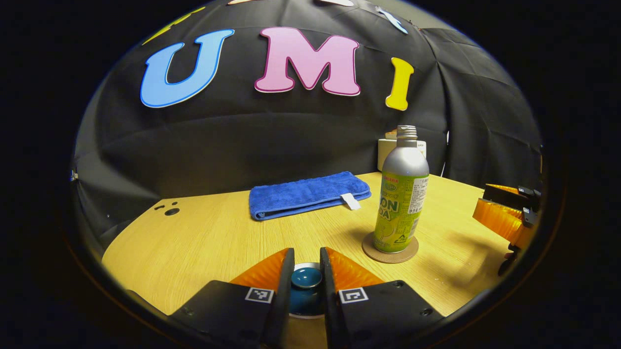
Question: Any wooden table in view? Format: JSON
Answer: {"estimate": true}

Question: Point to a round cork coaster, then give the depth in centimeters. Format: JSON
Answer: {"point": [391, 258], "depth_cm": 17.5}

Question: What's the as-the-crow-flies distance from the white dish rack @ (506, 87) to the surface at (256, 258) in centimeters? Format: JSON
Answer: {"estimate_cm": null}

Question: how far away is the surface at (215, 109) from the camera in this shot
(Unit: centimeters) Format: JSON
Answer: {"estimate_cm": 36.7}

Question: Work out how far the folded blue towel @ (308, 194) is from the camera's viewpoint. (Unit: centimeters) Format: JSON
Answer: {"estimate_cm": 42.8}

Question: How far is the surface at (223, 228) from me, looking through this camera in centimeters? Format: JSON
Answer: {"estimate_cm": 29.5}

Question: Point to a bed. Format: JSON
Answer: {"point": null}

